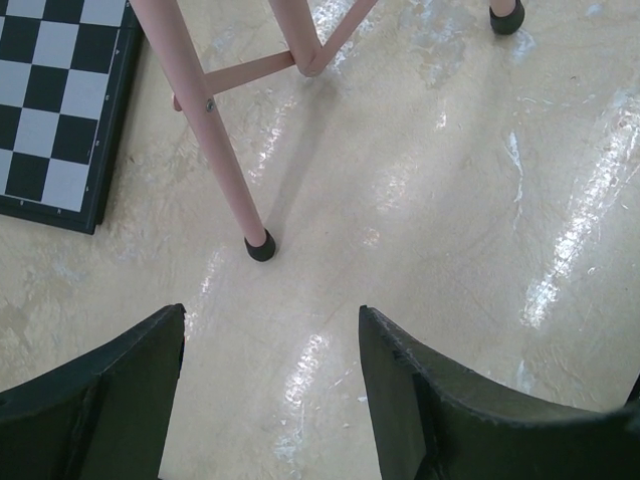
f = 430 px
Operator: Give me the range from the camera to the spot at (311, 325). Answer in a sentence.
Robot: The camera sees the spot at (311, 325) at a depth of 0.303 meters.
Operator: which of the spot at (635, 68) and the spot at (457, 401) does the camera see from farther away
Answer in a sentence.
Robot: Given the spot at (635, 68) and the spot at (457, 401), the farther one from the lens is the spot at (635, 68).
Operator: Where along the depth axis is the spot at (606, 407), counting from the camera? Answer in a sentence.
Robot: Looking through the camera, the spot at (606, 407) is about 0.273 meters away.
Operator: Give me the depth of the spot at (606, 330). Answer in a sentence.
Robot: The spot at (606, 330) has a depth from the camera of 0.276 meters.
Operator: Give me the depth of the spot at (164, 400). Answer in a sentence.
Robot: The spot at (164, 400) appears at a camera distance of 0.120 meters.
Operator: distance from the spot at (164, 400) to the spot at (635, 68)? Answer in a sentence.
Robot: The direct distance between the spot at (164, 400) and the spot at (635, 68) works out to 0.330 meters.
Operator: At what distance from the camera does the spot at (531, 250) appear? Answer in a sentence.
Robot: In camera coordinates, the spot at (531, 250) has a depth of 0.285 meters.
